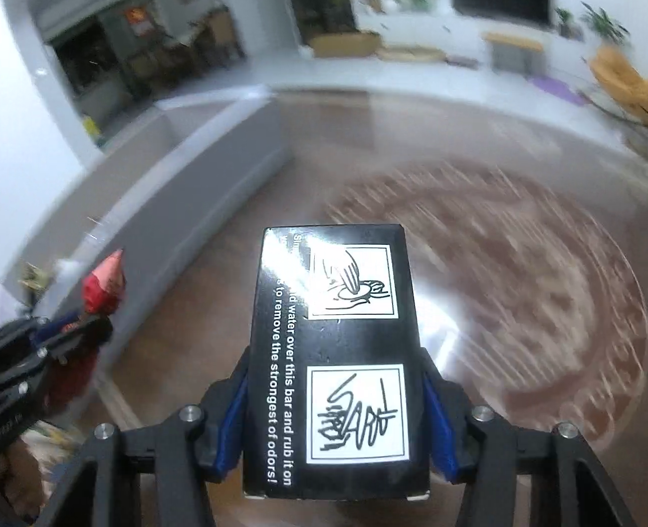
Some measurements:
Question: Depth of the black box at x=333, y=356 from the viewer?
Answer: about 95 mm

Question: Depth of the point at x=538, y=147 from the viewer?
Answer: about 328 mm

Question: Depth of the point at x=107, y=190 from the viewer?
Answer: about 452 mm

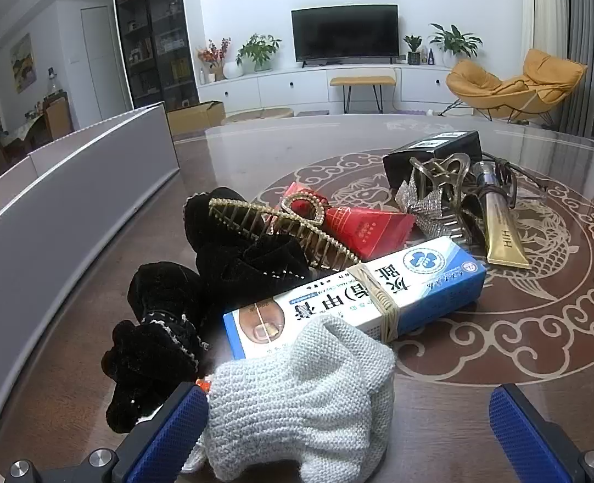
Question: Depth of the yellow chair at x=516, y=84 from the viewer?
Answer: about 1434 mm

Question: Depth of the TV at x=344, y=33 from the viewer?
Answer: about 2395 mm

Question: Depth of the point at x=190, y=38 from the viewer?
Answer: about 2525 mm

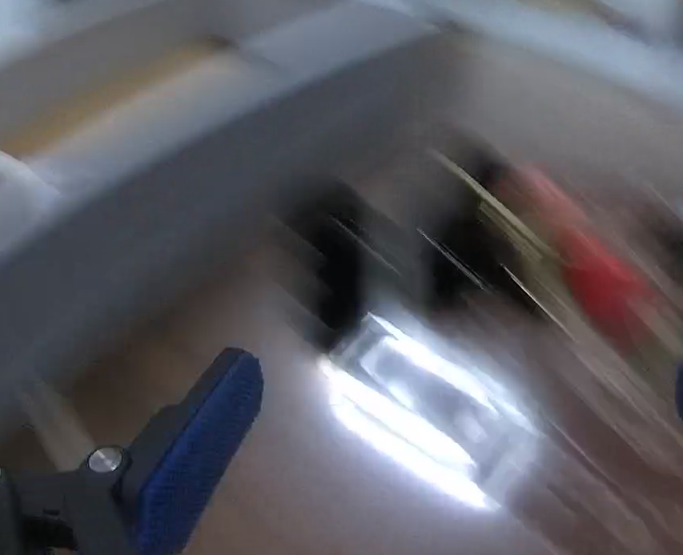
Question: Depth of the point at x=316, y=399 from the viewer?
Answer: about 226 mm

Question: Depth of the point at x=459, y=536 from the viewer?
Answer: about 183 mm

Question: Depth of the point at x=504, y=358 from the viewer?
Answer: about 236 mm

